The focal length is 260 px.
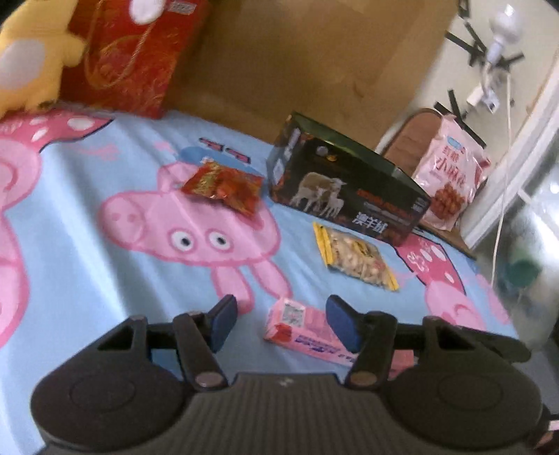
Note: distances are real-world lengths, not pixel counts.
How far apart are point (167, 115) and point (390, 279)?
383mm

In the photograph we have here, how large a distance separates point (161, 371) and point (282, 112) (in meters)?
0.465

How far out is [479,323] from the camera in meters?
0.295

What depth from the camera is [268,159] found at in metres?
0.334

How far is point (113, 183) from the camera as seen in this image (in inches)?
6.98

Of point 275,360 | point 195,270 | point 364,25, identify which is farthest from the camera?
point 364,25

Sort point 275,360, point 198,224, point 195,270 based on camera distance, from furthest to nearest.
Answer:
point 198,224, point 195,270, point 275,360

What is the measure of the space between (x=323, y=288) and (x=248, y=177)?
0.461ft

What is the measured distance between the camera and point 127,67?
0.800 feet

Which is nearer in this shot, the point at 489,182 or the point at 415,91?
the point at 415,91

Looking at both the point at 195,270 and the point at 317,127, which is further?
the point at 317,127

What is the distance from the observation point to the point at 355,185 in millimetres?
266

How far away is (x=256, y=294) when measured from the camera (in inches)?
6.71

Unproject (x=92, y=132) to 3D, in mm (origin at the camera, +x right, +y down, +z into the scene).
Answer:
(-217, -121, 212)

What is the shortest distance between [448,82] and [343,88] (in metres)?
0.253

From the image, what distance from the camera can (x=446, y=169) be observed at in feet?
1.423

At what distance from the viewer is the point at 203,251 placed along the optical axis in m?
0.177

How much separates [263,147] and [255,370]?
34.1cm

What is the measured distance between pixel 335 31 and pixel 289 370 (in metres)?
0.477

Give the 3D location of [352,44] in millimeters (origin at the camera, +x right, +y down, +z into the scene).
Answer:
(116, -338, 346)

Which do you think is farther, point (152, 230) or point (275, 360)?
point (152, 230)

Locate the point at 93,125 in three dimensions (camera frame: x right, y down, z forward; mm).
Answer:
(-229, -136, 223)

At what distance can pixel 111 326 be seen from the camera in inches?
4.16
